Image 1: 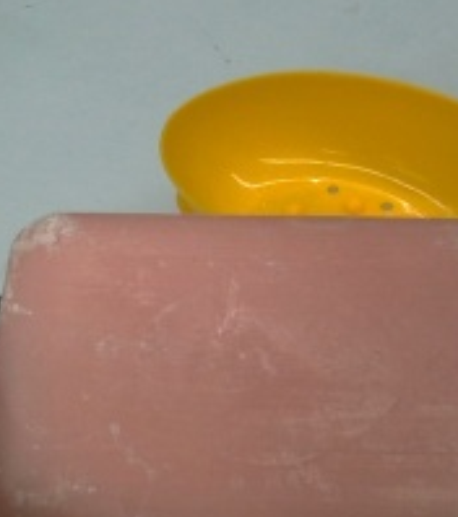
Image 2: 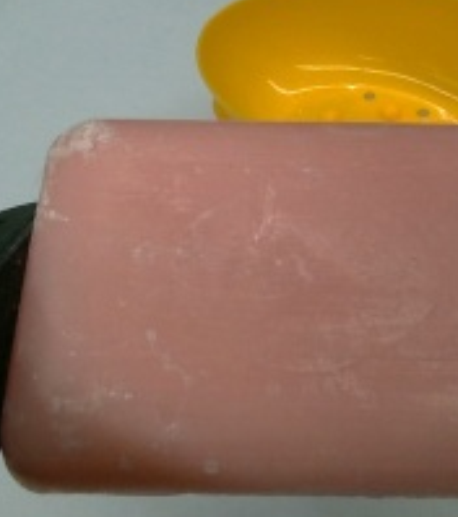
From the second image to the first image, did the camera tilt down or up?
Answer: up
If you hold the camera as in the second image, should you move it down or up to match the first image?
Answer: up
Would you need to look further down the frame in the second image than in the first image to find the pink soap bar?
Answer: no
